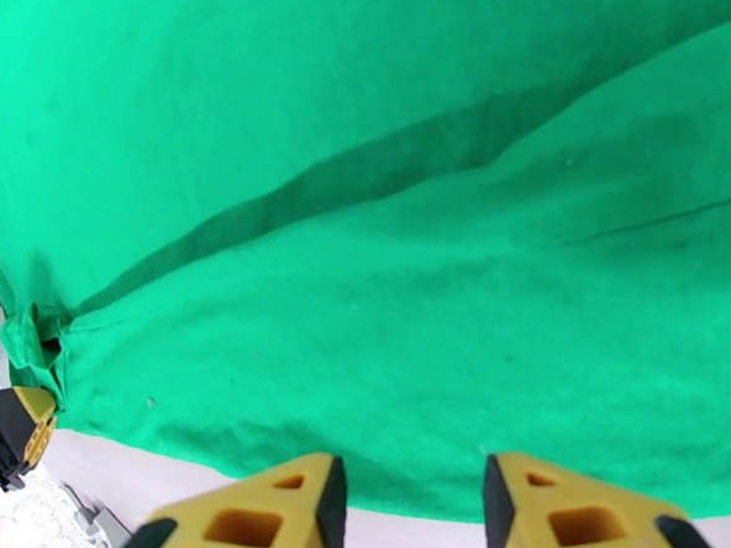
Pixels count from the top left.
vertical fingertip jog to the shirt at <450, 246> in wrist frame:
up: 1.7 centimeters
the shirt at <450, 246> forward separation from fingertips along the gripper's axis:
5.9 centimeters
